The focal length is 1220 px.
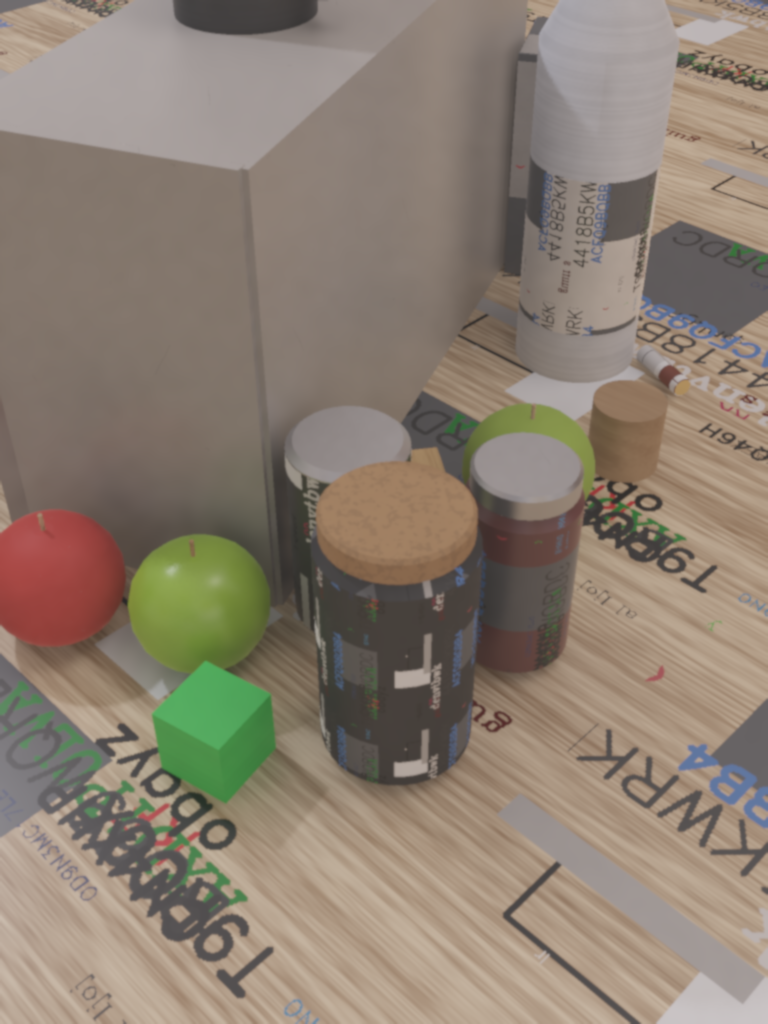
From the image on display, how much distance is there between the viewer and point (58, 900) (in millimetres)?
564

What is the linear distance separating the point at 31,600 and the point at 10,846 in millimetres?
127

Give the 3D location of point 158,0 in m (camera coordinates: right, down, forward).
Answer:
(-0.133, -0.302, 0.720)

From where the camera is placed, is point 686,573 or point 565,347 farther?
point 565,347

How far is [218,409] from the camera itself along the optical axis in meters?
0.63

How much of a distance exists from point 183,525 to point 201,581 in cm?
7.5

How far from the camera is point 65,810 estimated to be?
60.3cm

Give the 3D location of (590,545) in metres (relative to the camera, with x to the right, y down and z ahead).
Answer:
(0.127, 0.021, 0.752)

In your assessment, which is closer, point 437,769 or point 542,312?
point 437,769

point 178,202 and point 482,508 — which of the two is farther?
point 482,508

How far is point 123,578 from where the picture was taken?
26.73 inches

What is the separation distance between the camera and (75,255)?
23.77 inches

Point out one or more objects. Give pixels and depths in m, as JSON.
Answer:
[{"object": "cylinder", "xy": [627, 429], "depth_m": 0.773}, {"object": "cube", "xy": [215, 731], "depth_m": 0.587}]

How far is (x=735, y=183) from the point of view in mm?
1143

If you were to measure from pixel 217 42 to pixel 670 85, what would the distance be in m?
0.29

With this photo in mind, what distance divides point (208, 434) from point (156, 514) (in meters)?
0.08

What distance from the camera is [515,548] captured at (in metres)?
0.61

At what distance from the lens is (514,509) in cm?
59.4
